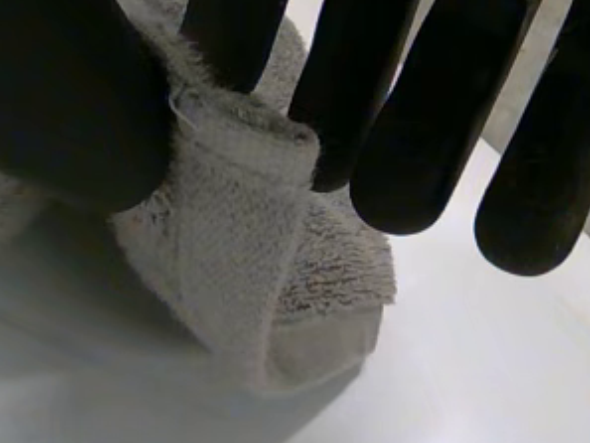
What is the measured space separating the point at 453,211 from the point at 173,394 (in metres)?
0.282

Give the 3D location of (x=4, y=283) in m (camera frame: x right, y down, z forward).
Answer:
(-0.079, 0.017, 0.213)

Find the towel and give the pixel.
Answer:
(257, 261)

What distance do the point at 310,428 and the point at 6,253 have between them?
0.105 m

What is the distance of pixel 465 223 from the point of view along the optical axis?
1.512 feet

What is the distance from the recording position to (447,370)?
1.038 feet

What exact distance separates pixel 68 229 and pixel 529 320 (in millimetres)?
257

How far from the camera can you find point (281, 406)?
241mm

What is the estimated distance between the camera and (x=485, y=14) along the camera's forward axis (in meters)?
0.126

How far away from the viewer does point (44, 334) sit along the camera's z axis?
0.208m

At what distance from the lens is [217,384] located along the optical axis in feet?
0.760

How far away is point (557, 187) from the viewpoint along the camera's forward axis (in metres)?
0.120

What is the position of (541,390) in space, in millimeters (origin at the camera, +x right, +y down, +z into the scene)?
(112, 77, 353)

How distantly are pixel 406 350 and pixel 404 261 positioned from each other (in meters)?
0.068

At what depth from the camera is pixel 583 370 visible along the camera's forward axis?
40.0cm
